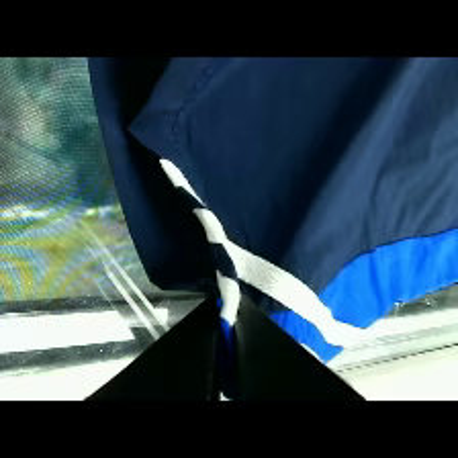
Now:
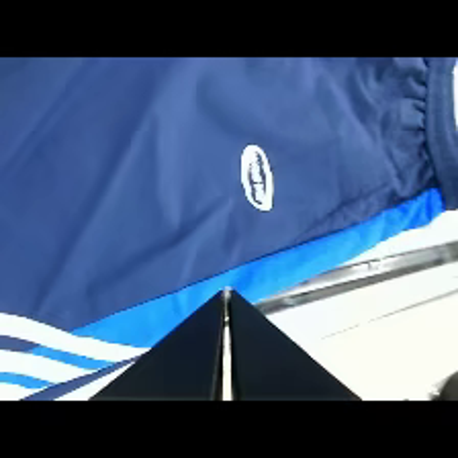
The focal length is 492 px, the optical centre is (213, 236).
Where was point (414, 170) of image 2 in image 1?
out of view
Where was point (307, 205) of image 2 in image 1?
out of view
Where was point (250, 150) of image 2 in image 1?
out of view
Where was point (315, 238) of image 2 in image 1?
out of view
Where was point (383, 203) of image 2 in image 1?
out of view
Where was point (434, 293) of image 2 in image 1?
out of view
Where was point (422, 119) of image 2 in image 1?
out of view
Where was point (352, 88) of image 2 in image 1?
out of view
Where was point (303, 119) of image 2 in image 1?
out of view
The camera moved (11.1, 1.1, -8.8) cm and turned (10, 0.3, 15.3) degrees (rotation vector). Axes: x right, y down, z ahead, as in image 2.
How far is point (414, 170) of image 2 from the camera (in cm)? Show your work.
Same point in image 1: out of view, so can't triangulate
Depth ~ 49.3 cm
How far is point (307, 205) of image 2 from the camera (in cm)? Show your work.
Same point in image 1: out of view, so can't triangulate
Depth ~ 42.0 cm
